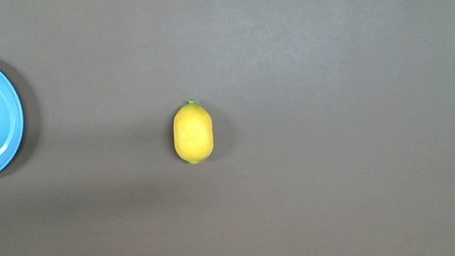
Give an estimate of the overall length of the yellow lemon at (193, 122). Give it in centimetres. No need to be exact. Around 9 centimetres
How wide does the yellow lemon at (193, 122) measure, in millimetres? Around 55 millimetres
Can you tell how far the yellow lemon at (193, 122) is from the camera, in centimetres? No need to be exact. Around 56 centimetres
